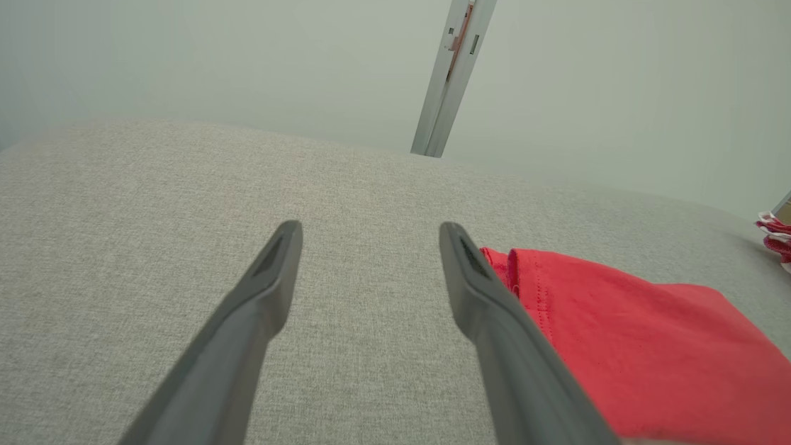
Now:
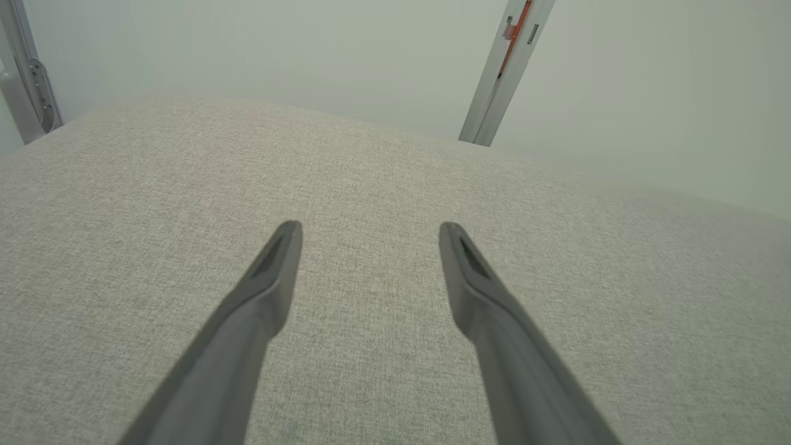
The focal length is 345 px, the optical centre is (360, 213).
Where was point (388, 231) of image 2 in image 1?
[332, 257]
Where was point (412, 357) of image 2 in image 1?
[356, 392]
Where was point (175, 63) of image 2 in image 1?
[113, 84]
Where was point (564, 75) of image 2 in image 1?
[505, 83]
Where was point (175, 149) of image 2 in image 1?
[103, 183]
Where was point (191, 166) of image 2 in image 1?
[119, 202]
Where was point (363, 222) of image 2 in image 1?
[305, 250]
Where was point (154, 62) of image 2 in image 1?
[90, 84]
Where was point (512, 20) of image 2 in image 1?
[453, 31]
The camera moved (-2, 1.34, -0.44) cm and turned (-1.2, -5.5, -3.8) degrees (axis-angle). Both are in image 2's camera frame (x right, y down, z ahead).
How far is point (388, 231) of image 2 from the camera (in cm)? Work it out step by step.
In image 1: (332, 257)
Lens distortion: small
Corrected for the turn = (332, 257) rotated by (1.2, 5.5, 3.8) degrees = (363, 249)
Parallax in x = 363 - 388 = -25 px
Pixels from centre = 363 - 360 = 3 px
Depth = (focal length * move right - pixels from centre * move ahead) / parallax = (345 * (-2) - 3 * (-0.44)) / (-25) = (-690 - (-1.32)) / (-25) = -688.68 / (-25) = 27.5 cm
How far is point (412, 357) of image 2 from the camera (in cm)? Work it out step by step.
In image 1: (356, 392)
Lens distortion: small
Corrected for the turn = (356, 392) rotated by (1.2, 5.5, 3.8) degrees = (377, 384)
Parallax in x = 377 - 412 = -35 px
Pixels from centre = 377 - 360 = 17 px
Depth = (focal length * move right - pixels from centre * move ahead) / parallax = (345 * (-2) - 17 * (-0.44)) / (-35) = (-690 - (-7.48)) / (-35) = -682.52 / (-35) = 19.5 cm
